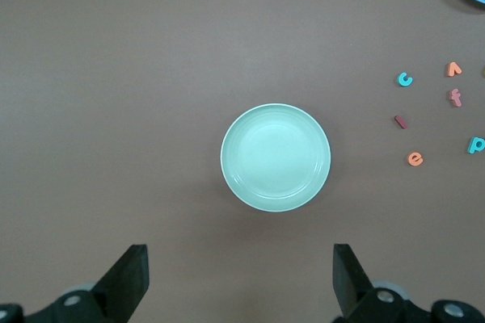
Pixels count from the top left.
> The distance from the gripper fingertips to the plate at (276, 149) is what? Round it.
42 cm
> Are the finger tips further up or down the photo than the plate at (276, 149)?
down
